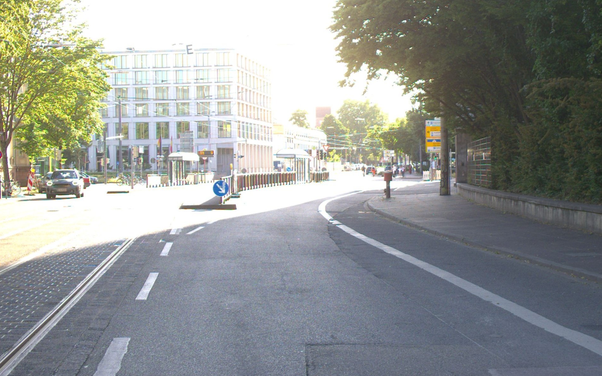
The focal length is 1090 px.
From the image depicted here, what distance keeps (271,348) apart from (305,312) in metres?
2.17

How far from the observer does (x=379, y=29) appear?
32.4 m

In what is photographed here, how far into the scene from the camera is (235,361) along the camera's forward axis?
29.1 ft

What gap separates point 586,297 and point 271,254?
7.04m

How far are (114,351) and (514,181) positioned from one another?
29919 mm

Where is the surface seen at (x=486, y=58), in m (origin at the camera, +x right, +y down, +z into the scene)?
(6.62, -4.62, 39.02)

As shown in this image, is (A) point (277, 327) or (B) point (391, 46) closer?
(A) point (277, 327)

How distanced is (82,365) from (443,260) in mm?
10120

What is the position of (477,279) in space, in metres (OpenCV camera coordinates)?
(2.43, 1.25, 15.05)

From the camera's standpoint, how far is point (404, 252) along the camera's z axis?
64.5 ft

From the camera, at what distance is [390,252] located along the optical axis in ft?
64.4

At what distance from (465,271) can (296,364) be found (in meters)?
7.82

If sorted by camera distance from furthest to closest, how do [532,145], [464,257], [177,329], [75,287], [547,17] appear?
1. [532,145]
2. [547,17]
3. [464,257]
4. [75,287]
5. [177,329]

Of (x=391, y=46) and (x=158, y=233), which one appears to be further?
(x=391, y=46)

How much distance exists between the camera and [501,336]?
10.1 meters

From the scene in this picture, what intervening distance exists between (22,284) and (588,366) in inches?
325

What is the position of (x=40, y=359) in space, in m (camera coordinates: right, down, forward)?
(-2.12, 1.38, 8.88)

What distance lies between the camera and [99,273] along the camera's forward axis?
15.7 meters

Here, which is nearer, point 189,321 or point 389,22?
point 189,321

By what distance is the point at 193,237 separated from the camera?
23413 millimetres

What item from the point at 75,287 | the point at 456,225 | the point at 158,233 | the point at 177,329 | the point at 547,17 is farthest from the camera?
the point at 456,225

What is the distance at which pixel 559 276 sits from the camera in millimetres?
15592

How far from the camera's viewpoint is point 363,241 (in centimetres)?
2272
